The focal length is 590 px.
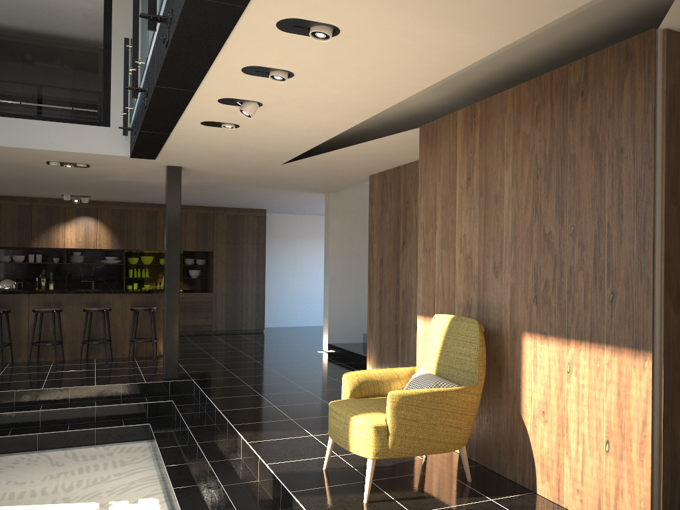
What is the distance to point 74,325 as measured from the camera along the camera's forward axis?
29.0 feet

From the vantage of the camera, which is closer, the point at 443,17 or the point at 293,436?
the point at 443,17

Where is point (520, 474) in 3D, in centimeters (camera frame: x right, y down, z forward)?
(120, 141, 393)

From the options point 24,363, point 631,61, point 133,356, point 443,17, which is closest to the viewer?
point 443,17

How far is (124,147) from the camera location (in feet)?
22.4

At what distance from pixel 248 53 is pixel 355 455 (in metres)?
2.97

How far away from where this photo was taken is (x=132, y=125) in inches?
255

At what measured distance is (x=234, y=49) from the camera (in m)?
3.42

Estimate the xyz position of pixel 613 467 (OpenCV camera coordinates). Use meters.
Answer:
(1.50, 1.12, 3.22)

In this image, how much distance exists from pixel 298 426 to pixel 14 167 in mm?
5317

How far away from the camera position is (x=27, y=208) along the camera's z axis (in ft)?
36.6

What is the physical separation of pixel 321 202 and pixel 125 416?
5929 mm

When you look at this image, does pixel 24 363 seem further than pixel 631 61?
Yes

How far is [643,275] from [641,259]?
0.28ft

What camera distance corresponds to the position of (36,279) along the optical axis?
465 inches

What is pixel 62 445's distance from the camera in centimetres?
632

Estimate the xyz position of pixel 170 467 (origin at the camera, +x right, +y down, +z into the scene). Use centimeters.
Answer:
(-151, 182, 524)

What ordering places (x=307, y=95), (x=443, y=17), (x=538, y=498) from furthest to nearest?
(x=307, y=95), (x=538, y=498), (x=443, y=17)

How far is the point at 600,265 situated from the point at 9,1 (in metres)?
29.5

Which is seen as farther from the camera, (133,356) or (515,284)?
(133,356)

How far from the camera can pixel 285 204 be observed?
1184 centimetres

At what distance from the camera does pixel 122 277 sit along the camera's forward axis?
12551 millimetres

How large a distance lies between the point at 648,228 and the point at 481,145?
5.22 ft
